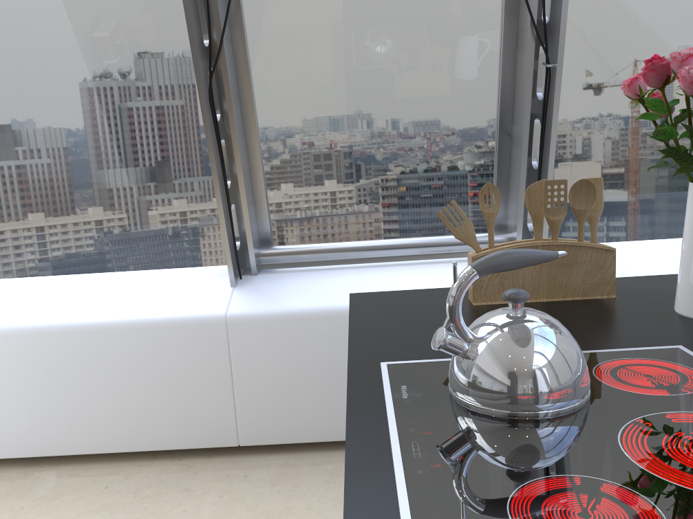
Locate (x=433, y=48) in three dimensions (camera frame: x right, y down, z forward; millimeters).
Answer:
(361, -880, 2541)

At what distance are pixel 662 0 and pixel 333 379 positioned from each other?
6.70 feet

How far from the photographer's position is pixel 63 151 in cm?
273

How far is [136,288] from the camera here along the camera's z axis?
108 inches

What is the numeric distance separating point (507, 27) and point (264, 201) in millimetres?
1278

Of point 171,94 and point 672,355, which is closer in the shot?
point 672,355

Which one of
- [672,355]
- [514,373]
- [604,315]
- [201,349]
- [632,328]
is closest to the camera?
[514,373]

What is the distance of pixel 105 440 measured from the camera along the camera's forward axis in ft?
8.52

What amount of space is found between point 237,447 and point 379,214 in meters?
1.24

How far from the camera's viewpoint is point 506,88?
2591 millimetres

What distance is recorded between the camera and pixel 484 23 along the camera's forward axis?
2498 mm

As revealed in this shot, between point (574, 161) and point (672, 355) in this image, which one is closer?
point (672, 355)

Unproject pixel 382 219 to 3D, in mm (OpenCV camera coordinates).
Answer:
(172, -188, 2882)

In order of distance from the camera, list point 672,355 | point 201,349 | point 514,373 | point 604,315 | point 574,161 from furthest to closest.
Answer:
point 574,161, point 201,349, point 604,315, point 672,355, point 514,373

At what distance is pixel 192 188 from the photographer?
2.81 m

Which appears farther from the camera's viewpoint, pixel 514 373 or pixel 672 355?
pixel 672 355

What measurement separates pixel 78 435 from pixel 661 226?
111 inches

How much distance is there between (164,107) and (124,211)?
54 centimetres

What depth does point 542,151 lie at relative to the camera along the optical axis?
2472mm

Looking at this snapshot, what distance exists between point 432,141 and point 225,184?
93cm

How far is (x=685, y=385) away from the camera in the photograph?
954mm

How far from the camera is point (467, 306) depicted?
151 centimetres

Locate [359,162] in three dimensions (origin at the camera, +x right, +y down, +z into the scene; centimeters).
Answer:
(6, -44, 276)
